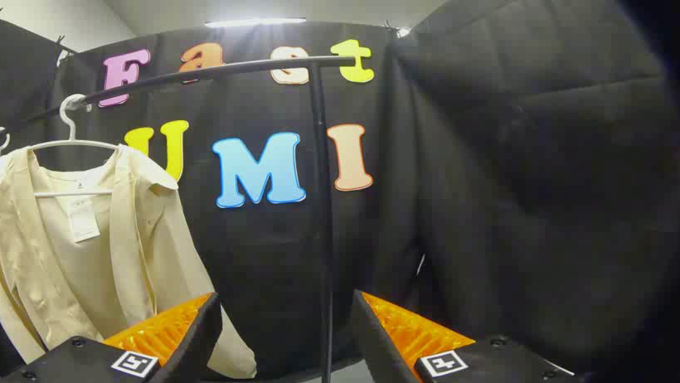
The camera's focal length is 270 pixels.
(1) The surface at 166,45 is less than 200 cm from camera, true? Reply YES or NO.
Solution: YES.
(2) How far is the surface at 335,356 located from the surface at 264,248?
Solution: 812 mm.
